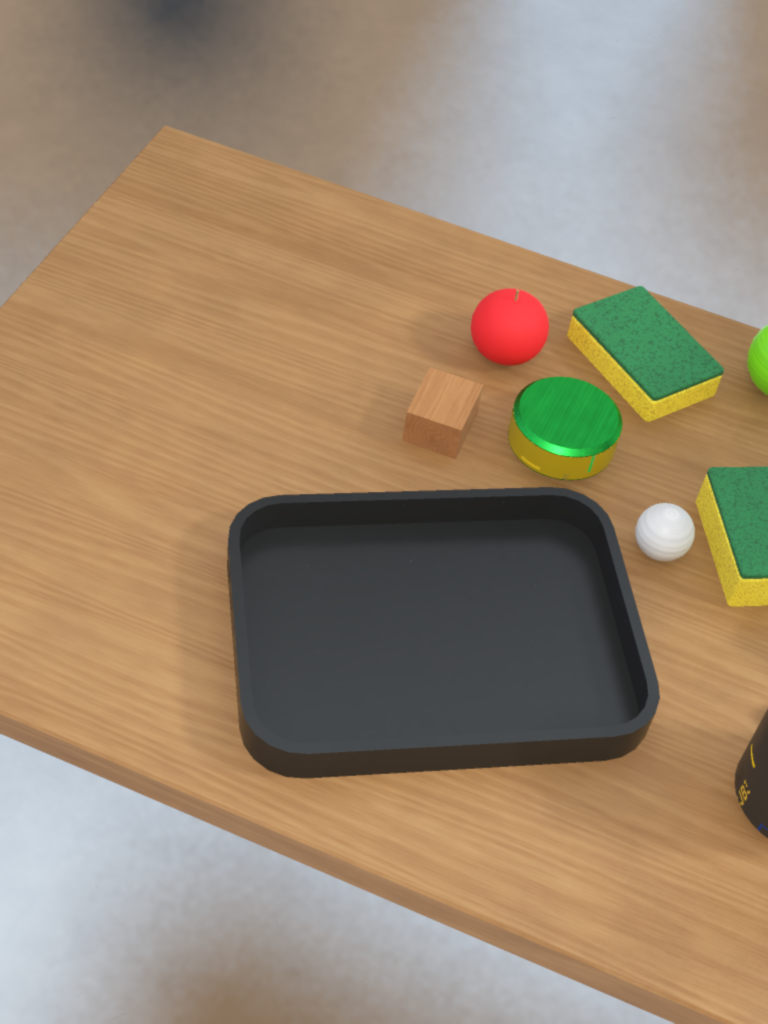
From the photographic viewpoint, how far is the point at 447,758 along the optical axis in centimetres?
97.8

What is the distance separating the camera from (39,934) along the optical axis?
5.372ft

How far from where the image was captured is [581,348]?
125.7 cm

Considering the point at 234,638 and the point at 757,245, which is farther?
the point at 757,245

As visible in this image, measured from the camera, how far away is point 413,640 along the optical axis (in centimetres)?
105.1

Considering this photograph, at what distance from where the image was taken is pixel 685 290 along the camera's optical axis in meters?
2.438

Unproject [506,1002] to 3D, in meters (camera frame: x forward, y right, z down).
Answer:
(1.641, 0.132, 0.530)

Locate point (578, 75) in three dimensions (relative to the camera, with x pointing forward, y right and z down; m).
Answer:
(2.803, 0.359, -0.805)

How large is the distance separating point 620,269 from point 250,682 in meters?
1.626

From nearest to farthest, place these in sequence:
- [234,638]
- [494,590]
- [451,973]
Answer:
[234,638] → [494,590] → [451,973]

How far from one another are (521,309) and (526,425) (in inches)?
4.24

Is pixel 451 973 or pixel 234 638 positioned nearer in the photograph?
pixel 234 638

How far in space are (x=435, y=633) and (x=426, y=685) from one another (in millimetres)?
44

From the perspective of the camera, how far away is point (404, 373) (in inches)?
48.19

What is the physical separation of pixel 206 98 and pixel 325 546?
1.734 m

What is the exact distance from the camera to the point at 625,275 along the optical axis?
2.447 metres

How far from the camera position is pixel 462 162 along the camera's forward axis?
2597 mm
